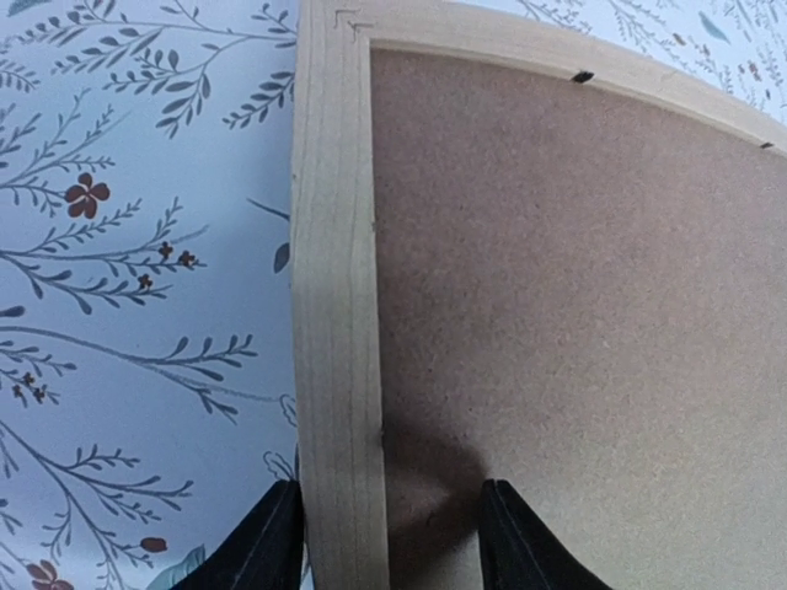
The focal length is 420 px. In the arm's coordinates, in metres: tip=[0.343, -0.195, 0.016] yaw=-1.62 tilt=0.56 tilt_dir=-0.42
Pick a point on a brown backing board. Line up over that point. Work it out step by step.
Brown backing board: at (583, 240)
Spot straight below the gripper: (391, 501)
Offset right in the picture ≈ 0.056 m
Offset up in the picture ≈ 0.067 m
Picture right, in the arm's axes = (cos(yaw), sin(yaw)) = (cos(-1.62), sin(-1.62)) = (-0.049, -0.999)
Picture up, in the arm's axes = (-sin(yaw), cos(yaw)) = (0.999, -0.049)
Move = offset right × picture right + offset up × picture up = 0.056 × (-0.049, -0.999) + 0.067 × (0.999, -0.049) = (0.064, -0.059) m
Goal = tip + move = (0.343, -0.195) + (0.064, -0.059) = (0.407, -0.254) m
Distance to move = √(0.064² + (-0.059)²) = 0.087 m
Lined up already (within 0.02 m)? 0.087 ≥ 0.02, so no
